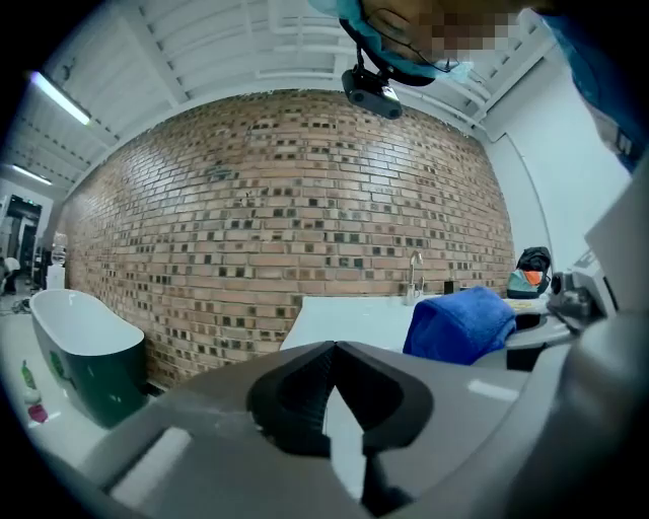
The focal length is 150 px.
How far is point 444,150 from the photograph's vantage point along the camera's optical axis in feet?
2.930

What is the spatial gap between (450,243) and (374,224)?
0.515 metres

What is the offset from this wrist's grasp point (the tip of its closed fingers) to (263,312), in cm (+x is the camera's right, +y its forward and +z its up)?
(-32.2, 56.5, -17.3)

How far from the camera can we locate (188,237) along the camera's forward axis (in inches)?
26.68

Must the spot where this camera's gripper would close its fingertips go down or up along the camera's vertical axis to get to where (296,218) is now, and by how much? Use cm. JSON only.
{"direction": "up", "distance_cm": 28.5}

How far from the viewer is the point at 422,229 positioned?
0.782 meters

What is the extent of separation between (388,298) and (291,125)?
1.229 metres

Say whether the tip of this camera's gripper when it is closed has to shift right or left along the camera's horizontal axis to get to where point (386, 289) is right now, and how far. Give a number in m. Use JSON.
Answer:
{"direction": "right", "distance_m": 0.276}

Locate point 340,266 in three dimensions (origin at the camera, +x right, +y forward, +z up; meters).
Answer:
(0.051, 0.723, -0.005)

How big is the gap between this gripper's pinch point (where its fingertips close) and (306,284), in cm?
60.5

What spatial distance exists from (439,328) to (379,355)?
0.050 metres

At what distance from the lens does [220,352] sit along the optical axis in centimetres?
63.3

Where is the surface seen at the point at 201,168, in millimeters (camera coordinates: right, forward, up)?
(-833, 724, 627)

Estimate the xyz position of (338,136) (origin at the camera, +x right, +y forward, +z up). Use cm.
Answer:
(5.5, 81.1, 82.7)

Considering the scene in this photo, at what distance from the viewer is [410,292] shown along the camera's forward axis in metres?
0.647

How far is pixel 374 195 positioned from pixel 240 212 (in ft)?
2.371

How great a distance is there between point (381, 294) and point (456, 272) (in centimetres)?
52.9

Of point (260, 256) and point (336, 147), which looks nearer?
point (260, 256)

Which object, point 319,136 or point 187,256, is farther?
point 319,136

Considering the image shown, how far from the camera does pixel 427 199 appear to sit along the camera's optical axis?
812mm

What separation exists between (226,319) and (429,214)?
125.8 cm

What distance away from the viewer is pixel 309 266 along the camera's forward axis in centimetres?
71.2

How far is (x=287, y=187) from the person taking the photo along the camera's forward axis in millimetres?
748

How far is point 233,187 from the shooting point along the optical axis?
2.383 ft

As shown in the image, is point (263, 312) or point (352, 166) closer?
point (263, 312)
